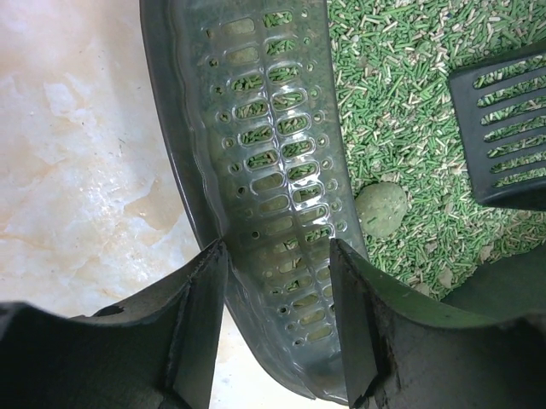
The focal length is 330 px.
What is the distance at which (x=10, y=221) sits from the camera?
0.633 feet

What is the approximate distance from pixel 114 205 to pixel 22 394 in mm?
181

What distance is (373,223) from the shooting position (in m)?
0.199

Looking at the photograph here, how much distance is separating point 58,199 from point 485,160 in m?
0.259

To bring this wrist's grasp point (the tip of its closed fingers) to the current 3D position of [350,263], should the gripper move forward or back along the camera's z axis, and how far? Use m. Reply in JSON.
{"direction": "back", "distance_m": 0.036}

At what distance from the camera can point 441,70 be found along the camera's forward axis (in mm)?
182

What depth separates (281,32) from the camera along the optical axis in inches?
4.96

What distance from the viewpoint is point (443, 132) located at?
19.7 centimetres

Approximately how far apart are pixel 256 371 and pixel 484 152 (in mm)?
219

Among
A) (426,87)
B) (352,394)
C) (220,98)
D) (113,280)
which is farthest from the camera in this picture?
(113,280)

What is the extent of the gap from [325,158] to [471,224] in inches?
5.53

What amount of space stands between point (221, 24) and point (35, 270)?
7.32 inches

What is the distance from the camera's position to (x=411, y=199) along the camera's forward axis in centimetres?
21.1

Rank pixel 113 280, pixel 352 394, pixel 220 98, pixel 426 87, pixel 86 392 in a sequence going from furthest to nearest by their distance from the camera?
1. pixel 113 280
2. pixel 426 87
3. pixel 220 98
4. pixel 352 394
5. pixel 86 392

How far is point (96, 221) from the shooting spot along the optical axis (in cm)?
20.1

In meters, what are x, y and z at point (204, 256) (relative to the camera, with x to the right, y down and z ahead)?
(-0.027, 0.019, 0.122)

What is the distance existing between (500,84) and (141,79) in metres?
0.199

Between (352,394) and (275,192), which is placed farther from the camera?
(275,192)

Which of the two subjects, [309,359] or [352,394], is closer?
[352,394]

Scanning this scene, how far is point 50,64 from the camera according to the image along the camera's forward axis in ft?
0.577

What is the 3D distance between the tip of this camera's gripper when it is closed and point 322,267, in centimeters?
2.3

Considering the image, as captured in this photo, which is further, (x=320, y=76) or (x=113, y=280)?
(x=113, y=280)

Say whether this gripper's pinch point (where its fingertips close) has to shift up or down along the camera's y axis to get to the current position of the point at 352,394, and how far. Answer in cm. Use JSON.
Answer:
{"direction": "down", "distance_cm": 4.1}

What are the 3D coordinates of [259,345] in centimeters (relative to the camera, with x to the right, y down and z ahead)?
(-0.9, 6.8, 16.1)

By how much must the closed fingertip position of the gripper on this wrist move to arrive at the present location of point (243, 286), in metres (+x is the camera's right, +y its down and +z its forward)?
(-0.016, 0.017, 0.000)

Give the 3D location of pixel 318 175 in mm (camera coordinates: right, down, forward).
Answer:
(18, -13, 144)

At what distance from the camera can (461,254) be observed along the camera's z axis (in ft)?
0.748
